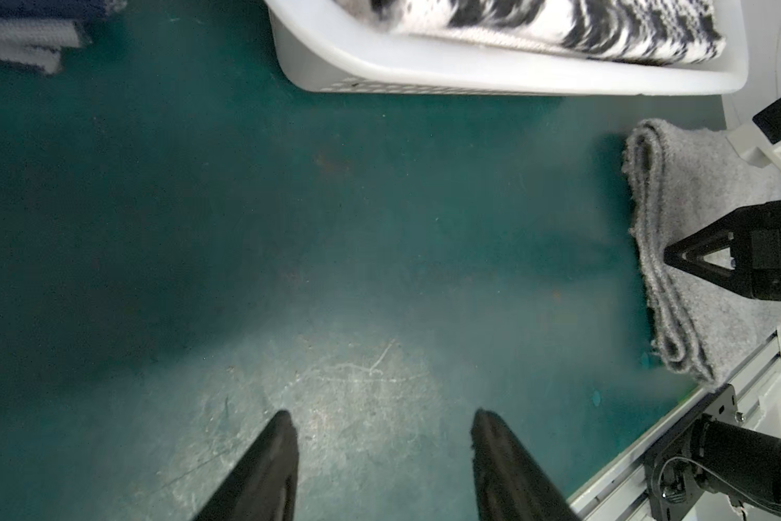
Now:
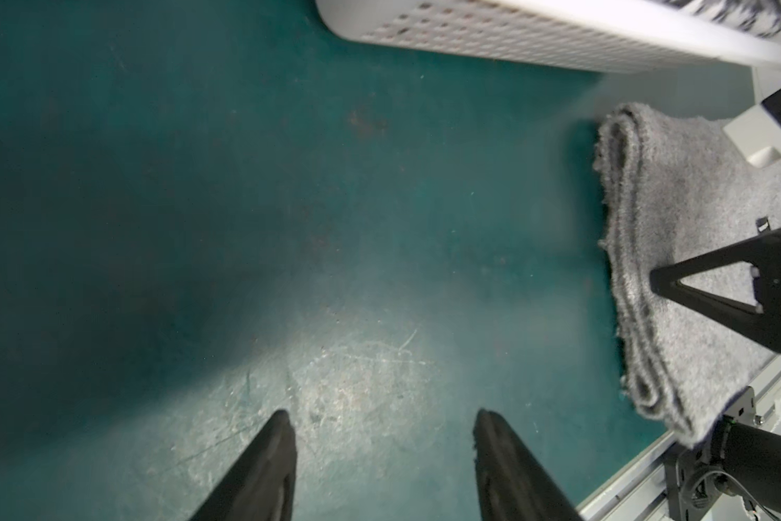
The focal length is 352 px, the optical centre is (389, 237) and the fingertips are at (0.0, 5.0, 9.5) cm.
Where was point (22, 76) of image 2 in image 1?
[15, 149]
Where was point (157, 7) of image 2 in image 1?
[134, 78]
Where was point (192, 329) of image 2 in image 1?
[173, 363]
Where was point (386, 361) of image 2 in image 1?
[358, 381]
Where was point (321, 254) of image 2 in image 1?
[292, 286]
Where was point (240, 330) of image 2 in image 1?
[217, 360]
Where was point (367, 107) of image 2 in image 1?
[331, 148]
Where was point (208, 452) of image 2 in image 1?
[191, 474]
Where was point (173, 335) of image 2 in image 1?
[154, 369]
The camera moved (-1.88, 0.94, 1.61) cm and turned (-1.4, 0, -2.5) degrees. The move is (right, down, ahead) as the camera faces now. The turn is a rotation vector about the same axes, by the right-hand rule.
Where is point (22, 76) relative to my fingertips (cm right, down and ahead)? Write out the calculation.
In image 1: (15, 149)
Lens distortion: small, but non-square pixels can throw off triangulation
Depth by eye ~ 11.6 cm
Right of the camera ~ -12.1 cm
Down from the camera ~ -5.0 cm
Offset = (right, down, depth) - fingertips = (-12.1, -5.0, 11.6) - (0.0, 5.0, 9.5) = (-12.1, -10.0, 2.1) cm
Between the fingers? no
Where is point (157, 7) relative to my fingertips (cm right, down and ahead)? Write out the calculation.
In image 1: (134, 78)
Lens distortion: small
With the camera's turn undone = (134, 78) rotated by (1.4, 0, 2.5) degrees = (138, 56)
Shift in y = 56 - 7 = 49 px
Pixels from centre = 56 - 237 = -181 px
Depth = (focal length * move down - pixels from centre * move ahead) / shift = (352 * 0.94 - (-181) * 1.61) / 49 = (330.88 - (-291.41)) / 49 = 622.29 / 49 = 12.7 cm
Right of the camera ~ -8.4 cm
Down from the camera ~ -7.8 cm
Offset = (right, down, depth) - fingertips = (-8.4, -7.8, 12.7) - (0.0, 5.0, 9.5) = (-8.4, -12.8, 3.2) cm
Between the fingers? no
